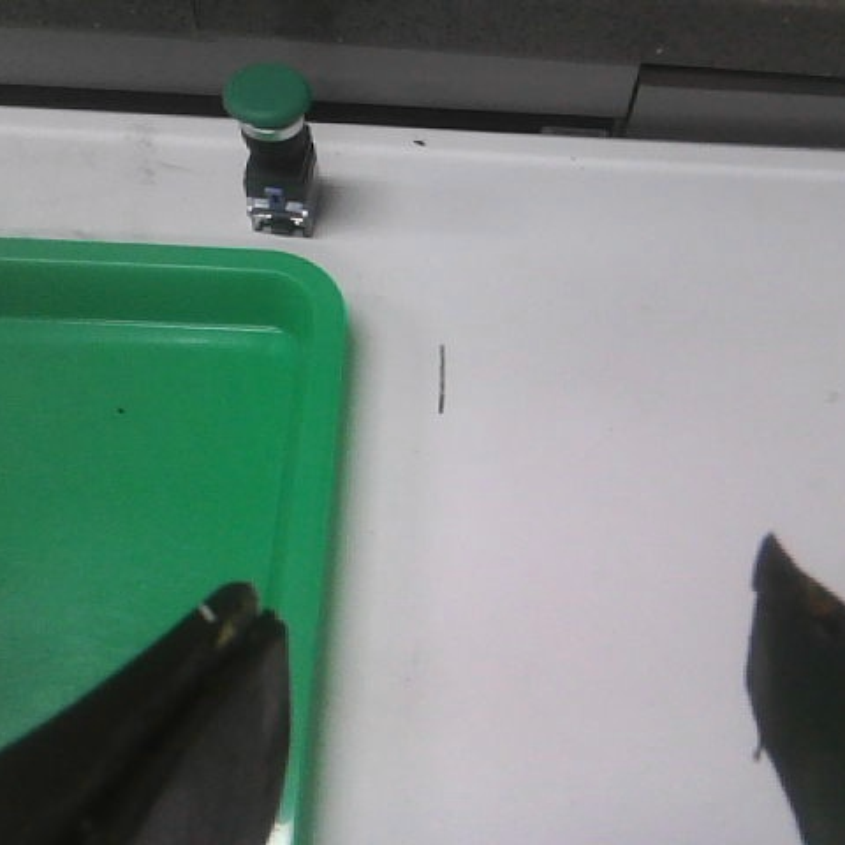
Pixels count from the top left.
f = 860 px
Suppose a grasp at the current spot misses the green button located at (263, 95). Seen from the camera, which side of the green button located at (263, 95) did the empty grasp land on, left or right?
Right
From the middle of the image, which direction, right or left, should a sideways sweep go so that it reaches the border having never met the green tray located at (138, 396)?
Right
